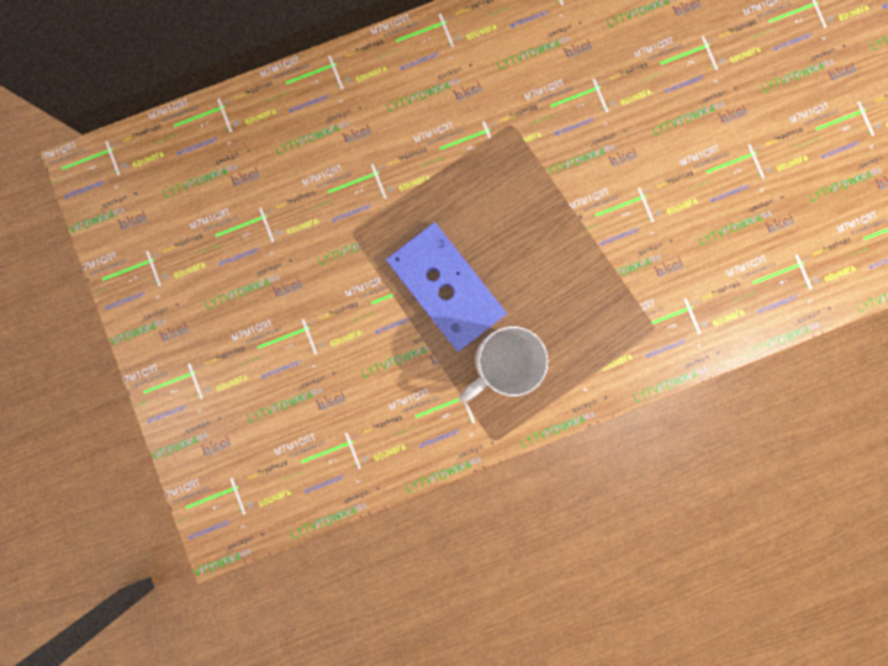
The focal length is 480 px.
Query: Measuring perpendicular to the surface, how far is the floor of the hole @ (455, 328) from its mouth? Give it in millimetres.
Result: Approx. 9 mm.
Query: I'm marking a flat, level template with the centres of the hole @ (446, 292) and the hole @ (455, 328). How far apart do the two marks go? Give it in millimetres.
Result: Approx. 53 mm.
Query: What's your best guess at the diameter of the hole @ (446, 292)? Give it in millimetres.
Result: Approx. 25 mm.
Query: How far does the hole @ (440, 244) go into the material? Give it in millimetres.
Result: Approx. 5 mm.
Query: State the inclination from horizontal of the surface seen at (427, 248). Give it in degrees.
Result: Approx. 0°.
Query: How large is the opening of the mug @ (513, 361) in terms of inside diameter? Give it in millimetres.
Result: Approx. 84 mm.
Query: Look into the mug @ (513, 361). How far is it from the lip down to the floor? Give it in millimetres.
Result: Approx. 84 mm.
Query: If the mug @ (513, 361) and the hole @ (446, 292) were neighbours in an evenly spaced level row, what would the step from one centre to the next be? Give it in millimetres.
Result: Approx. 128 mm.
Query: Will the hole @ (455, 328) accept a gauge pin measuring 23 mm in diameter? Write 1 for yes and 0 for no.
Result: 0
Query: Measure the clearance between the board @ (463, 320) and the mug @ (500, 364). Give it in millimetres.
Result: Approx. 9 mm.
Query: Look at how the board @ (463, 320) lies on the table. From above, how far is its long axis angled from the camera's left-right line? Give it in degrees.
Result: Approx. 52°.
